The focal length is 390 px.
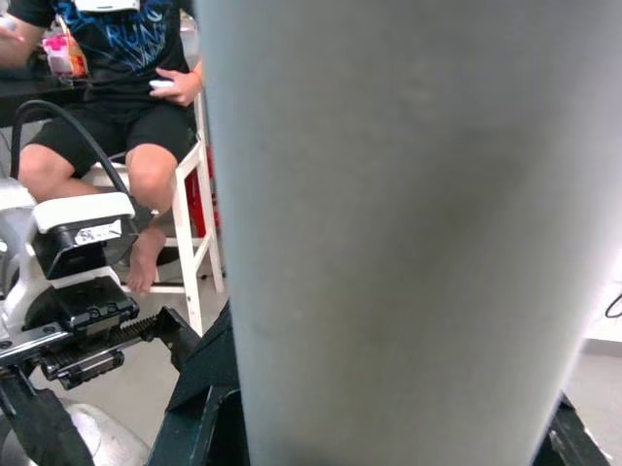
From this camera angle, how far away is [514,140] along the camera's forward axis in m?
0.05

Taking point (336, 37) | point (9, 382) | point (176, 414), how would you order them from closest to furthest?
point (336, 37), point (176, 414), point (9, 382)

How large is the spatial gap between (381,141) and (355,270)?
0.056 ft

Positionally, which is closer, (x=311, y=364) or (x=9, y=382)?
(x=311, y=364)

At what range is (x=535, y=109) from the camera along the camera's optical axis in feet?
0.15

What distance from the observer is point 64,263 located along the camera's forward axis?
0.21m

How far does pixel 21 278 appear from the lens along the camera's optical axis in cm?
22.3

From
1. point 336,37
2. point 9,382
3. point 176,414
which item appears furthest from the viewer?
point 9,382

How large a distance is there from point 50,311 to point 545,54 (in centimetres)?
26.1

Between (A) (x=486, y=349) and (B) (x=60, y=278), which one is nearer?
(A) (x=486, y=349)

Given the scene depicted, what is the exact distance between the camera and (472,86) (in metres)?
0.05

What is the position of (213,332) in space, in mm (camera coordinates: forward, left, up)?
(81, 21, -21)

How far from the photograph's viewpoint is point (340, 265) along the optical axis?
0.05 meters

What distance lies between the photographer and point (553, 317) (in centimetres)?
5.3

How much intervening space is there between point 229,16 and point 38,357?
23.2 centimetres

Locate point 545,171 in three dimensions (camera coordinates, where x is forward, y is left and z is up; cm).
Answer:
(4.9, -2.9, 0.7)

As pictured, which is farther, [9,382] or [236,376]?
[9,382]

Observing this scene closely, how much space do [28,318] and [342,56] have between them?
10.26 inches

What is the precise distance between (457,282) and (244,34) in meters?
0.04

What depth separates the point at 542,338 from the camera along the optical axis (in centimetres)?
5.3

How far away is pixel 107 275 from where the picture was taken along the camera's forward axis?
0.773 ft

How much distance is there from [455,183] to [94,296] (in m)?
0.23

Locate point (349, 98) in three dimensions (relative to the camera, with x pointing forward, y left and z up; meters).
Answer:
(0.048, -0.004, 0.016)
